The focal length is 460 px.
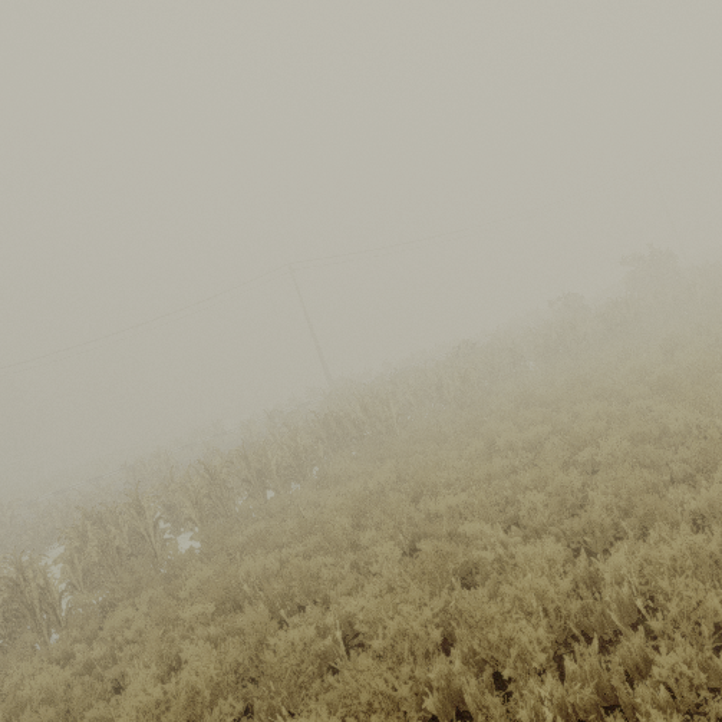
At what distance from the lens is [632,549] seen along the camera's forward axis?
4.75 meters

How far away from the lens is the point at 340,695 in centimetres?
435

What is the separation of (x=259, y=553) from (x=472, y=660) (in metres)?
5.30

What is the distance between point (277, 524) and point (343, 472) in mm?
2745

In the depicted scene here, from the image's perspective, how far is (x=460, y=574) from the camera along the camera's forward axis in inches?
225

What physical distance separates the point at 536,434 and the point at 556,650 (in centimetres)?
545

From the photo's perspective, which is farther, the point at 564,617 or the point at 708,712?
the point at 564,617

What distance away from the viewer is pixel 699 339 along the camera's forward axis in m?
12.1

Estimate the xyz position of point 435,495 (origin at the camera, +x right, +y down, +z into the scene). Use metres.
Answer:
(1.42, 2.49, 8.43)

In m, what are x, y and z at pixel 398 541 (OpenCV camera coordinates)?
(0.63, 2.87, 7.32)

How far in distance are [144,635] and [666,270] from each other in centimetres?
2750

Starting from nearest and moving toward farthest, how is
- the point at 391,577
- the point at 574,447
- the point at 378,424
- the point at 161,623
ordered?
the point at 391,577 → the point at 161,623 → the point at 574,447 → the point at 378,424

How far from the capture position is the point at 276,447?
49.2ft

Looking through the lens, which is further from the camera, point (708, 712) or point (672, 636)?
point (672, 636)

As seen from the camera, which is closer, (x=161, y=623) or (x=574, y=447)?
(x=161, y=623)

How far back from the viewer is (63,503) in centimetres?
2092

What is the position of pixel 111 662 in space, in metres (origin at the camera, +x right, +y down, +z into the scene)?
(-3.60, 4.40, 7.11)

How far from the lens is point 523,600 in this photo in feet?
14.3

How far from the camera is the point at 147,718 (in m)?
4.86

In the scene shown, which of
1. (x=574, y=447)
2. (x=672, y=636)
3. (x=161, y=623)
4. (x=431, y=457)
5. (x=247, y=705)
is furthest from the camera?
(x=431, y=457)
